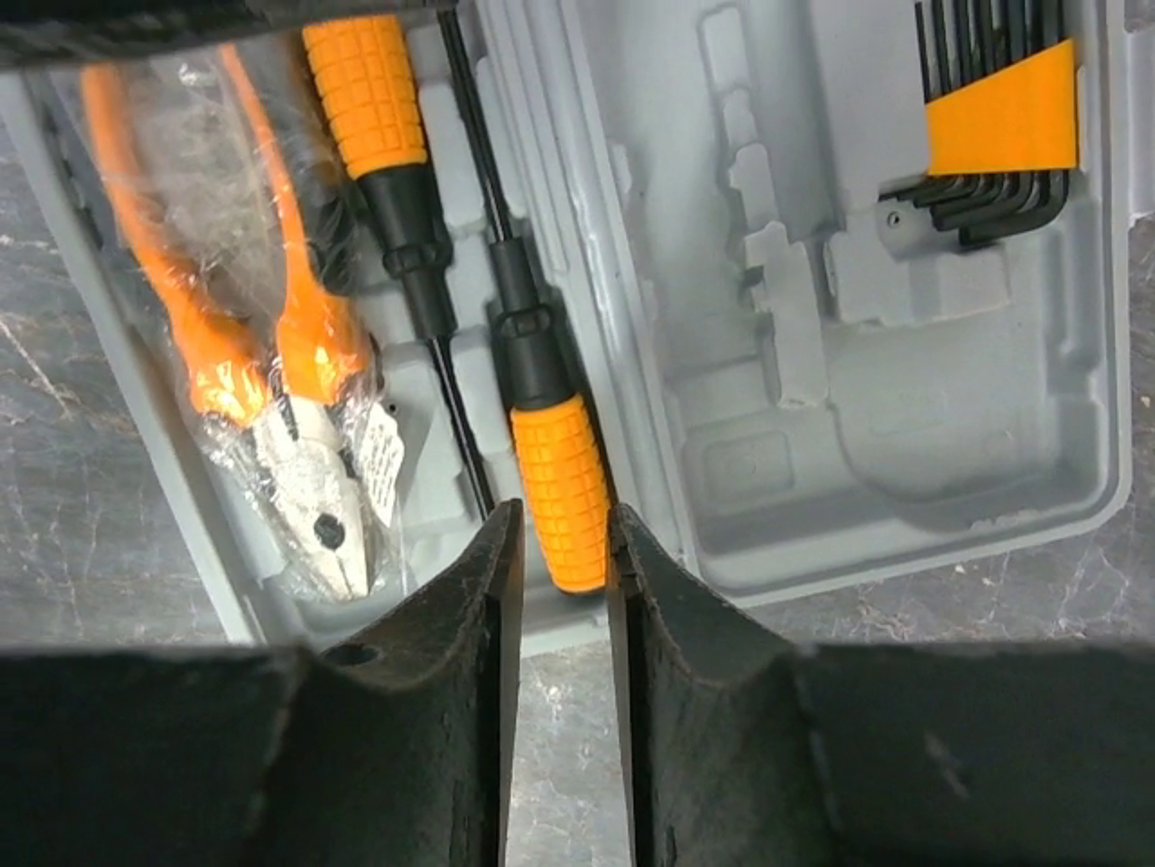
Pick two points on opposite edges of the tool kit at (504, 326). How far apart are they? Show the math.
True span ≈ 27.3 cm
Edges: (96, 326), (1127, 326)
Apparent span = 1127 - 96 = 1031 px
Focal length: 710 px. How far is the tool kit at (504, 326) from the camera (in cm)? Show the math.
Depth = focal length × true span / apparent span = 710 × 27.3 / 1031 = 18.8 cm
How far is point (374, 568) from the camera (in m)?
0.194
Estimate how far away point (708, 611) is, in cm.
9.0
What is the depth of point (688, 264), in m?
0.186
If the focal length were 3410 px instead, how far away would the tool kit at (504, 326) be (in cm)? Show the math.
Depth = focal length × true span / apparent span = 3410 × 27.3 / 1031 = 90.3 cm
